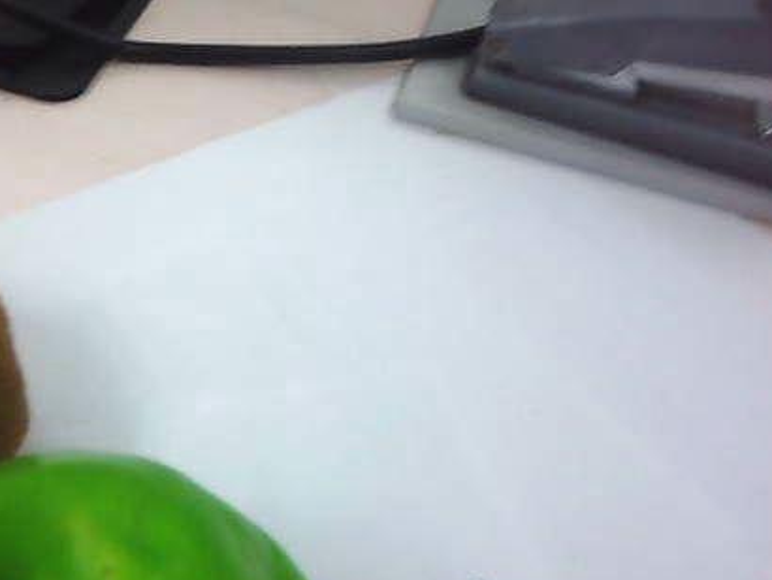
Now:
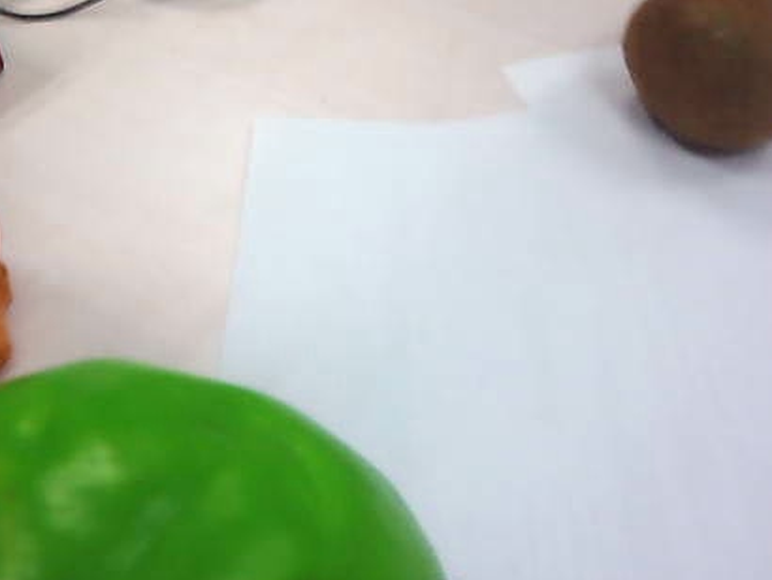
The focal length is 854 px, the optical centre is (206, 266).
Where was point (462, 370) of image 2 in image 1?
out of view
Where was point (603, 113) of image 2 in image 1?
out of view
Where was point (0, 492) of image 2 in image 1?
moved
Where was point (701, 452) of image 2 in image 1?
out of view
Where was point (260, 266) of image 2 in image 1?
out of view
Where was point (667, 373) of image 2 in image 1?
out of view
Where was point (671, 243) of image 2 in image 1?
out of view
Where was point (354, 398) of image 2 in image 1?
out of view
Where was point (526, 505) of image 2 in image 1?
out of view
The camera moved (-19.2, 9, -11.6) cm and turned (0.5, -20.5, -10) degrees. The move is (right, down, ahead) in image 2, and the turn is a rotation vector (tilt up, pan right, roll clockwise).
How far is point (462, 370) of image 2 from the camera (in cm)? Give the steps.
Same point in image 1: out of view, so can't triangulate
Estimated depth ≈ 25.7 cm
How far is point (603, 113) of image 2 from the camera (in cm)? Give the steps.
Same point in image 1: out of view, so can't triangulate
Estimated depth ≈ 33.1 cm
